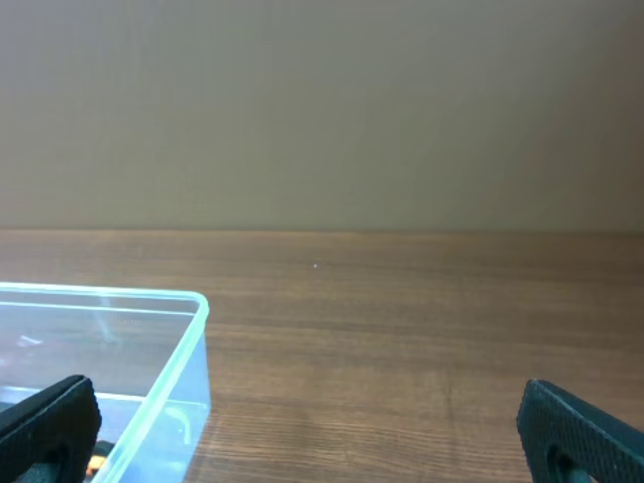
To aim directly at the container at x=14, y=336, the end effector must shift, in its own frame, down.
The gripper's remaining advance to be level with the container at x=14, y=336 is 8.3 inches.
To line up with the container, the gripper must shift left.
